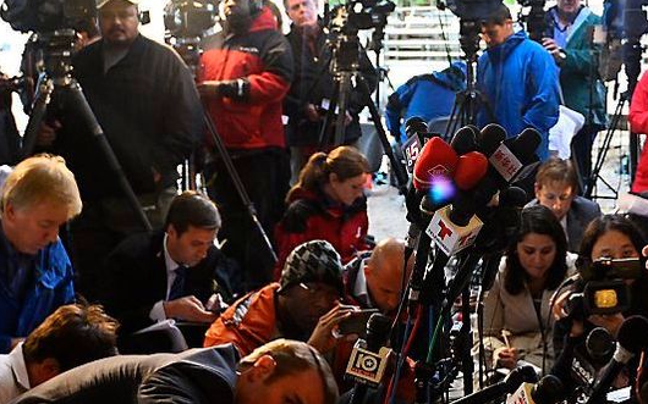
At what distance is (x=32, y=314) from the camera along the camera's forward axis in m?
4.01

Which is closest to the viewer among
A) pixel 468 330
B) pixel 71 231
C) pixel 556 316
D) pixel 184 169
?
pixel 468 330

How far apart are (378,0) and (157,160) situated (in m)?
1.80

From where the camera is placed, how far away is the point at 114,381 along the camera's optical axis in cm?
271

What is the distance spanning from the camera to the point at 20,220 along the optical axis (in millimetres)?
3857

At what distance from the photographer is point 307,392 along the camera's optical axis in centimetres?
271

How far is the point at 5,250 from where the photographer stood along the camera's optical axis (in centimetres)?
391

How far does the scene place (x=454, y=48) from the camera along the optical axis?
11.7 metres

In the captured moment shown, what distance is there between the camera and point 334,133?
668 centimetres

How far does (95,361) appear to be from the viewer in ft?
9.30

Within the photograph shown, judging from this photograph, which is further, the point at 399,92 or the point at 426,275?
the point at 399,92

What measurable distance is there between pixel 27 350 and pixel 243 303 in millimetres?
1067

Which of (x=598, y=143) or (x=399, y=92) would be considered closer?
(x=399, y=92)

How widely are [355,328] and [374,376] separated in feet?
3.54

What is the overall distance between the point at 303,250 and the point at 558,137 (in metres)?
2.53

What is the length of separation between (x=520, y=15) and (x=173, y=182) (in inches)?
100

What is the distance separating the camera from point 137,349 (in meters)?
4.10

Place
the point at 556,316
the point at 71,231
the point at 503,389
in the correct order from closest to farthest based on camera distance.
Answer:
1. the point at 503,389
2. the point at 556,316
3. the point at 71,231

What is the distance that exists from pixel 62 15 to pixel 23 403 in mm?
2581

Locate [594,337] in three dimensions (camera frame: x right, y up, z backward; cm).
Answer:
(50, -25, -248)

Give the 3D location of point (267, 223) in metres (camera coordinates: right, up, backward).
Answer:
(-0.26, -0.10, -6.30)

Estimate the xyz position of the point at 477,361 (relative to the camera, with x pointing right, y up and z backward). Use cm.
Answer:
(48, -50, -422)

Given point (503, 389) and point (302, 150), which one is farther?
point (302, 150)
